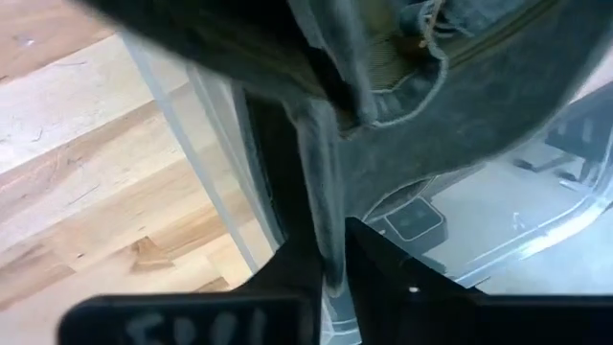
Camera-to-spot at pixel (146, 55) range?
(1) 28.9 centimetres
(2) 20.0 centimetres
(2) 20.0 centimetres
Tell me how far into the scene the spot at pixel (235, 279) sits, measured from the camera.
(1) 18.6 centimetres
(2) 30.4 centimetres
(2) 30.4 centimetres
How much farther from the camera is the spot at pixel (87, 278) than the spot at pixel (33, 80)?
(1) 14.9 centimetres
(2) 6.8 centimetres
(2) 6.8 centimetres
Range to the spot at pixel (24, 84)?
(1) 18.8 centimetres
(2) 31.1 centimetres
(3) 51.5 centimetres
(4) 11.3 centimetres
(1) 18.8 centimetres
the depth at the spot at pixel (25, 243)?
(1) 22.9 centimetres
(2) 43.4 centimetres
(1) 22.9 centimetres
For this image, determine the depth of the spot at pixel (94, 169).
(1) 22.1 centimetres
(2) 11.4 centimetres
(1) 22.1 centimetres
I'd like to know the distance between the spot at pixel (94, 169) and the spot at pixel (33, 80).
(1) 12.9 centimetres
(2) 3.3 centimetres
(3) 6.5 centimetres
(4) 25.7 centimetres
(3) 6.5 centimetres
